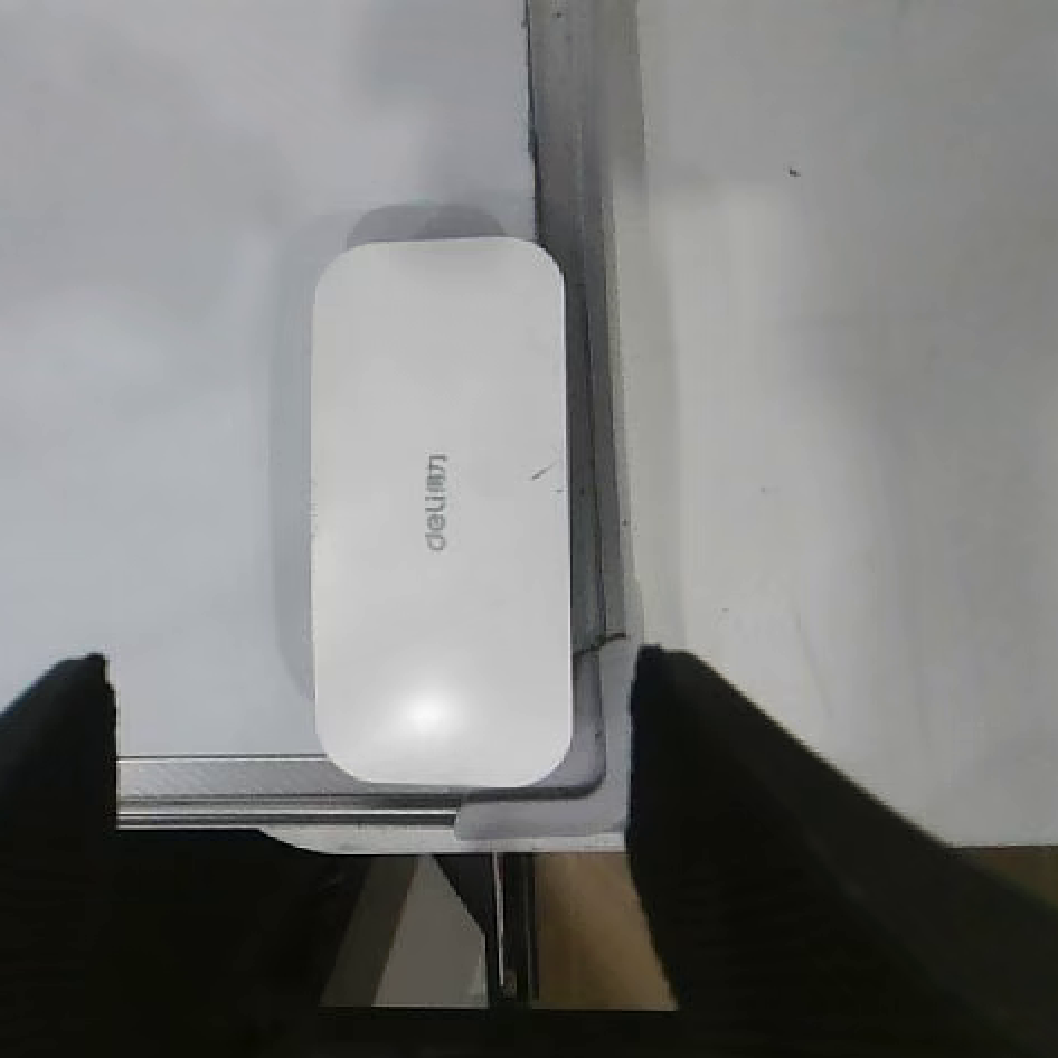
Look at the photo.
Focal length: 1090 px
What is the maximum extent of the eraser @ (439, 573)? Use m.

0.137 m

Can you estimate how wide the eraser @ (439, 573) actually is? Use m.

0.063 m

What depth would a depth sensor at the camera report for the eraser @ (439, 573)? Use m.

0.266 m

